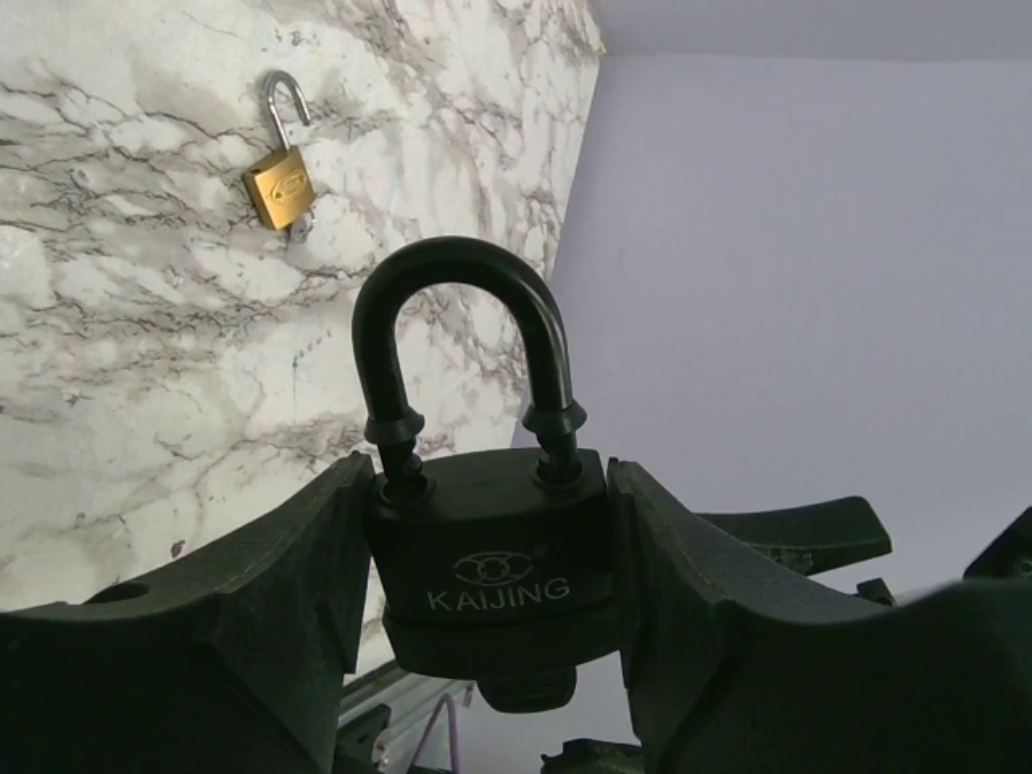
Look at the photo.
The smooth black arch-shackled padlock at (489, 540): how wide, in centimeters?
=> 5.0 centimeters
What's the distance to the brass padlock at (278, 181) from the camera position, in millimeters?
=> 326 millimeters
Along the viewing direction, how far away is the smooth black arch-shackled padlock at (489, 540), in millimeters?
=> 132 millimeters
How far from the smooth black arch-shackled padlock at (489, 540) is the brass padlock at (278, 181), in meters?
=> 0.269 meters
